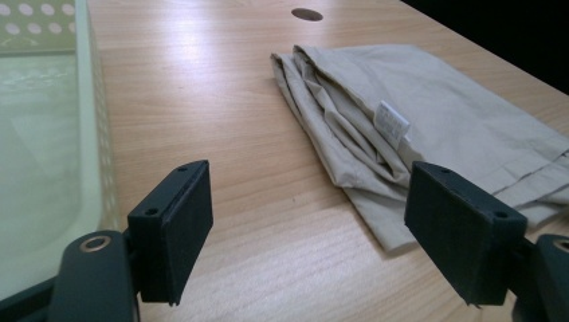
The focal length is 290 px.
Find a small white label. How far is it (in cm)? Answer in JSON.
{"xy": [392, 124], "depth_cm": 19.2}
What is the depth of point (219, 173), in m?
0.20
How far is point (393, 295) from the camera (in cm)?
16.0
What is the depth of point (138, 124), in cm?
22.4
